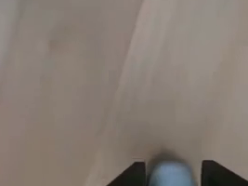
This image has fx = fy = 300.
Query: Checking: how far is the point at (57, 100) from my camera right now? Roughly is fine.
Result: The camera is 5 in from the point at (57, 100).
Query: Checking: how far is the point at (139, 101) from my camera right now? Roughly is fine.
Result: The camera is 5 in from the point at (139, 101).
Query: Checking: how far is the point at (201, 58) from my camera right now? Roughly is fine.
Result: The camera is 5 in from the point at (201, 58).
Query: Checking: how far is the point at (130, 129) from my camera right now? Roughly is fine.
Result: The camera is 5 in from the point at (130, 129).
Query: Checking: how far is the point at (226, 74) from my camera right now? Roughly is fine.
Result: The camera is 5 in from the point at (226, 74).
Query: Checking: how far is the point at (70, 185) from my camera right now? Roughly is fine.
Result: The camera is 5 in from the point at (70, 185).
